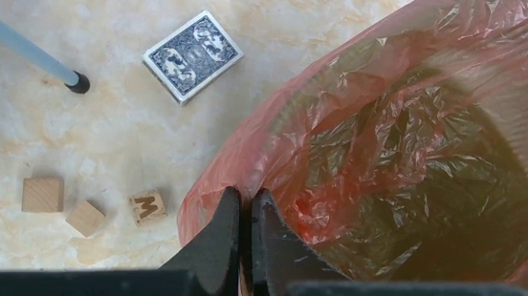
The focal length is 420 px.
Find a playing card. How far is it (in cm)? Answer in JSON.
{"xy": [187, 59], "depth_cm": 43.6}
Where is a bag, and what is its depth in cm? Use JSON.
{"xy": [444, 152], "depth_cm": 28.9}
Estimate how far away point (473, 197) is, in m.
0.290
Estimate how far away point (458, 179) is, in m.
0.291
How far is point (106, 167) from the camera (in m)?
0.414
